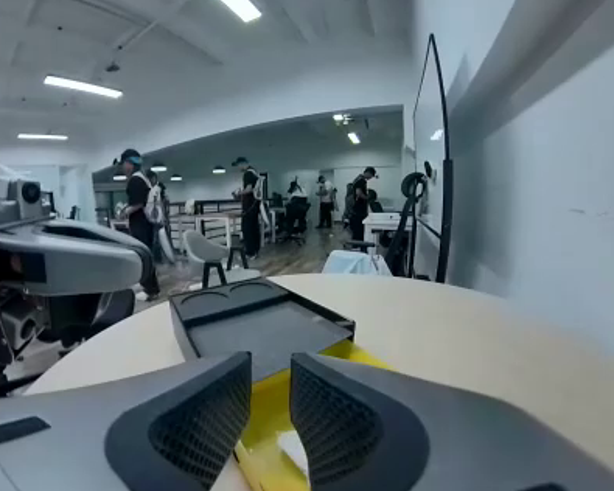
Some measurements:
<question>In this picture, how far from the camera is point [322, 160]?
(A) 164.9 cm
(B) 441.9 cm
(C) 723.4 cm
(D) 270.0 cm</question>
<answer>B</answer>
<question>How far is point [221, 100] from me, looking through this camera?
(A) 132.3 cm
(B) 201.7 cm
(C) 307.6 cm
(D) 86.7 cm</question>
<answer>C</answer>
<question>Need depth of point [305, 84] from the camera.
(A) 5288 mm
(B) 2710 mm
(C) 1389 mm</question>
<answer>B</answer>
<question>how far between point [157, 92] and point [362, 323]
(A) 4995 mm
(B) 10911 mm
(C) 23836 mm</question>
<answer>A</answer>
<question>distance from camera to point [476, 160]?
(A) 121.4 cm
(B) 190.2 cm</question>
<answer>A</answer>
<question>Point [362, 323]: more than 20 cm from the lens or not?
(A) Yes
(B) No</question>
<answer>A</answer>
